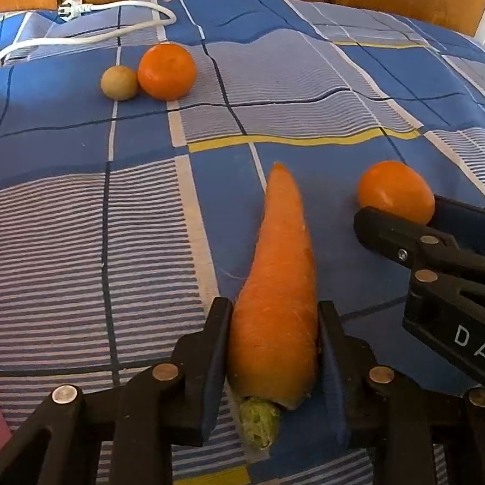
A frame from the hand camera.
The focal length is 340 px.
**If the robot picked up the carrot, which horizontal direction would it need to carry it to reach the small yellowish fruit at [120, 81]?**
Left.

**does moving the carrot to the small yellowish fruit at [120, 81] mean bringing it closer to the camera or farther from the camera?**
Farther.

**Compared with 4 cm, is the carrot narrower? Answer yes or no.**
Yes.

**Should the carrot go down or up in the frame in order to reach the small yellowish fruit at [120, 81]?**
Up.

